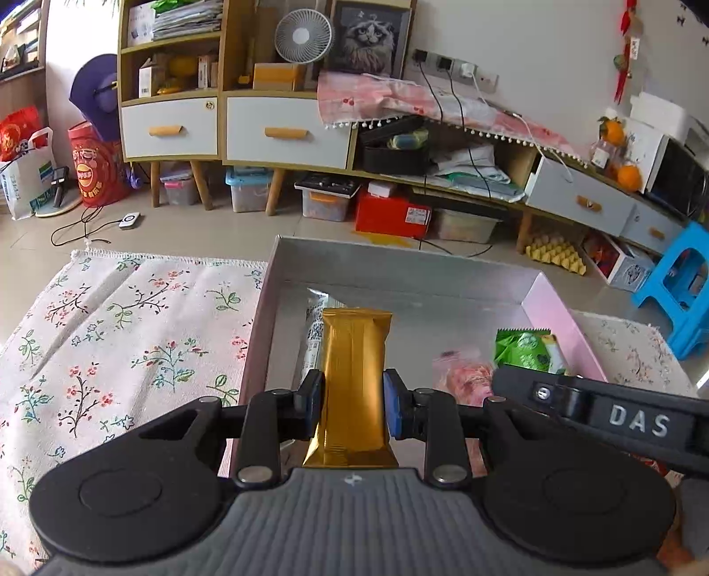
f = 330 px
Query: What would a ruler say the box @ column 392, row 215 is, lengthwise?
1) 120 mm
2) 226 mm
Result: 2)
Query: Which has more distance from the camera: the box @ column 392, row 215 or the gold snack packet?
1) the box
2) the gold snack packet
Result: 1)
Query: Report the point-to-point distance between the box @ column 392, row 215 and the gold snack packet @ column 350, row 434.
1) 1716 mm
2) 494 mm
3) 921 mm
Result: 3)
